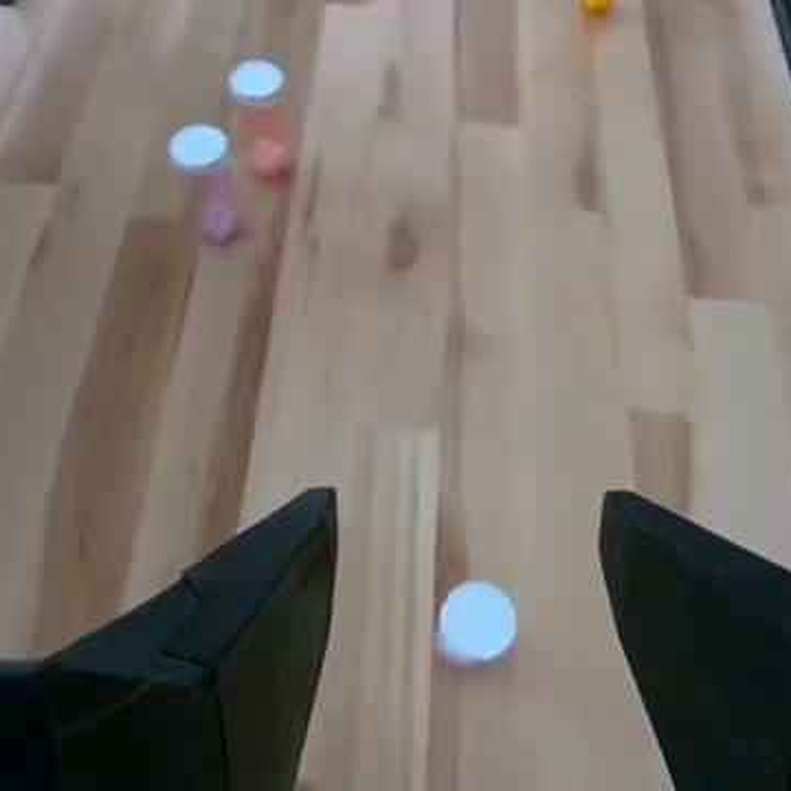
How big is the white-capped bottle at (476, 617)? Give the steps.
True size ≈ 2.8 cm
Edges: (476, 581), (476, 664)
Apparent size = 664 - 581 = 83 px
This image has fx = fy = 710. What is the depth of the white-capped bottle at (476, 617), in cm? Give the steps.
Depth = focal length · true size / apparent size = 710 · 2.8 / 83 = 24.0 cm
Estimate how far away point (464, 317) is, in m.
0.37
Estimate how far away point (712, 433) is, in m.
0.35
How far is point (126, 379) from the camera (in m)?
0.35
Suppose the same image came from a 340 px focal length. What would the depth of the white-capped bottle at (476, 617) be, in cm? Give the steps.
Depth = focal length · true size / apparent size = 340 · 2.8 / 83 = 11.5 cm
